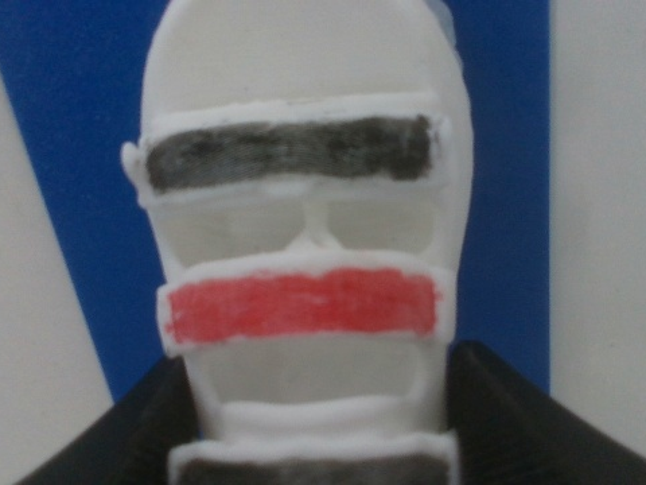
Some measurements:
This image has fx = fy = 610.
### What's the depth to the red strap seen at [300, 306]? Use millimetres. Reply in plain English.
In camera coordinates, the red strap seen at [300, 306] has a depth of 75mm.

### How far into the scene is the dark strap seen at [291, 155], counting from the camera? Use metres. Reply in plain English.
Along the camera's viewing axis, the dark strap seen at [291, 155] is 0.076m out.

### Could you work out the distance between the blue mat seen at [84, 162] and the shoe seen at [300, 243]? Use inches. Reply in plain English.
Between the blue mat seen at [84, 162] and the shoe seen at [300, 243], the distance is 3.1in.

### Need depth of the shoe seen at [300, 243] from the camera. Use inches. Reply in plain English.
In camera coordinates, the shoe seen at [300, 243] has a depth of 3.1in.

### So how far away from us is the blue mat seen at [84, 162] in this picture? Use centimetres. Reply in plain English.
In this image, the depth of the blue mat seen at [84, 162] is roughly 13.8cm.

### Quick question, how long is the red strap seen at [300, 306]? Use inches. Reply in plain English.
Physically, the red strap seen at [300, 306] is about 1.4in in length.

